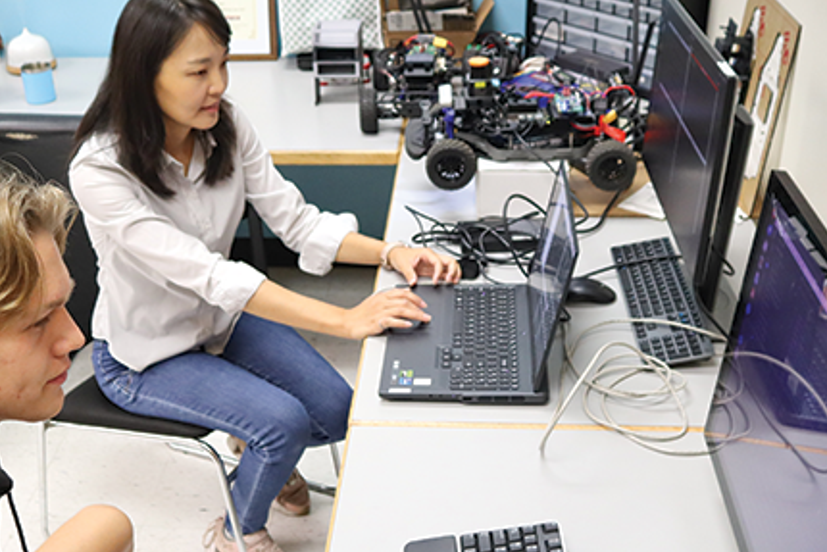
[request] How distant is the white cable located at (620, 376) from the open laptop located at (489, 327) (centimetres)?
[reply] about 21 centimeters
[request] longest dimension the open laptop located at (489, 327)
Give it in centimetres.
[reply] about 35 centimeters
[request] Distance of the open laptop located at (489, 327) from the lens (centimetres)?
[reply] about 175 centimeters
